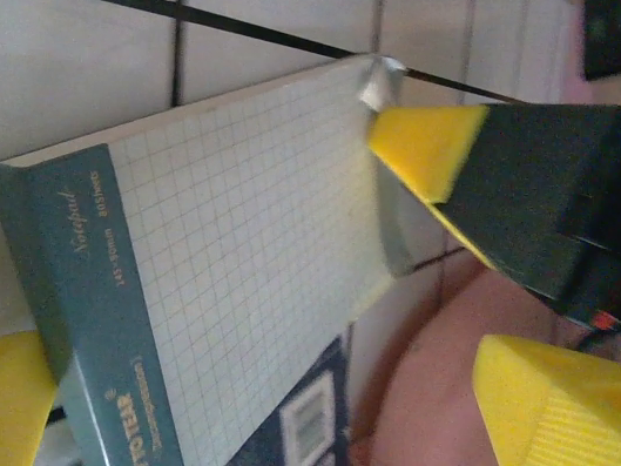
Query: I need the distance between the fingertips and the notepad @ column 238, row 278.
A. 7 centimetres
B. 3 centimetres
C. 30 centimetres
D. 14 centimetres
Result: B.
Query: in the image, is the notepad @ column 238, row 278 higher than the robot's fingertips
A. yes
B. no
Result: A.
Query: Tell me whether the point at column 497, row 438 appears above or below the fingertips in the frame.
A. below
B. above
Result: A.
